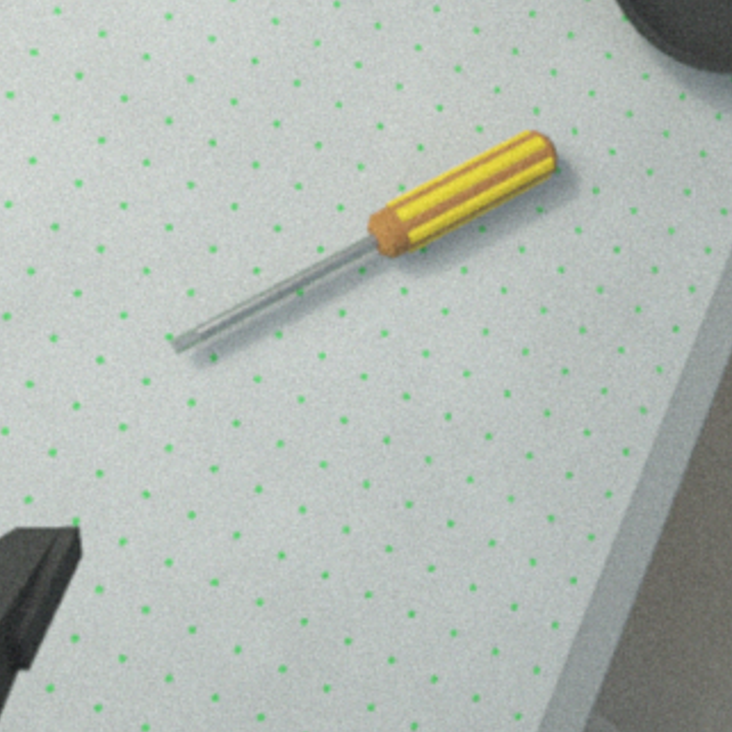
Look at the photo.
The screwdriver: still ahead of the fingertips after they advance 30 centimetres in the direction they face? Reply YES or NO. NO
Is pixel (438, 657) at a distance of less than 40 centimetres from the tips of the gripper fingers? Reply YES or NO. YES
